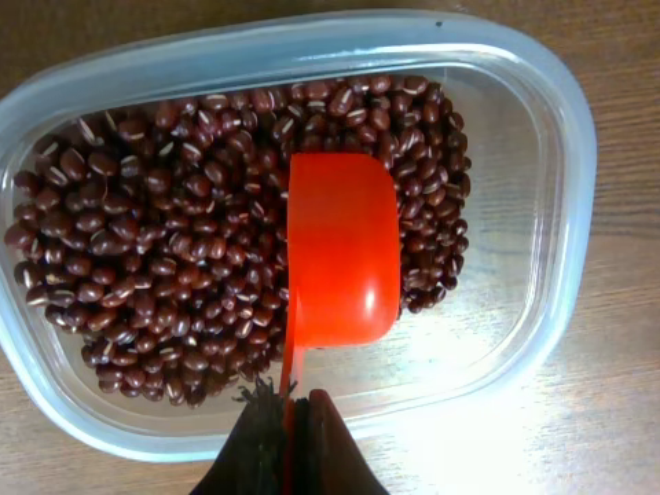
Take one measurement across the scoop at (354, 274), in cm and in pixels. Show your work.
Physical span ≈ 2.7 cm
Edge pixels: (290, 272), (399, 276)
Span in the image = √((399 - 290)² + (276 - 272)²) = 109 px
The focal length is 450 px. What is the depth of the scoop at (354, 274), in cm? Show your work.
Distance from the camera = focal length × physical span / span in the image = 450 × 2.7 / 109 = 11.1 cm
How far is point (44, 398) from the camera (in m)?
0.125
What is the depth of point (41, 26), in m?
0.154
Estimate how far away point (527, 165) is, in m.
0.189
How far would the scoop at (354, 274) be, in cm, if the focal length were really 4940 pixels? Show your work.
Distance from the camera = focal length × physical span / span in the image = 4940 × 2.7 / 109 = 122.4 cm
